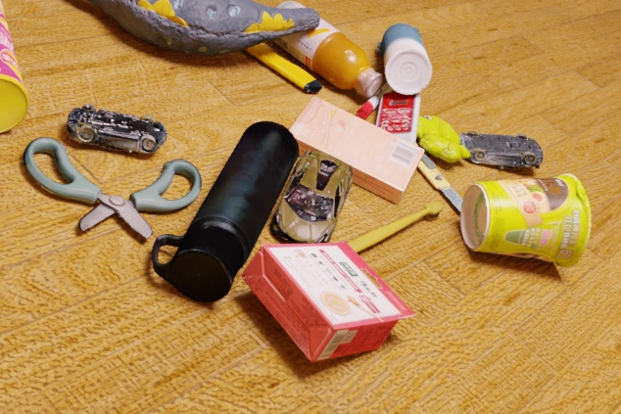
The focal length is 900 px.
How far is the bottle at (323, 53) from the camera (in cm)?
126.5
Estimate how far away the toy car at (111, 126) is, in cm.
96.5
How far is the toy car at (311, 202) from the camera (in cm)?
99.0
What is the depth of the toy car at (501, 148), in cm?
124.1
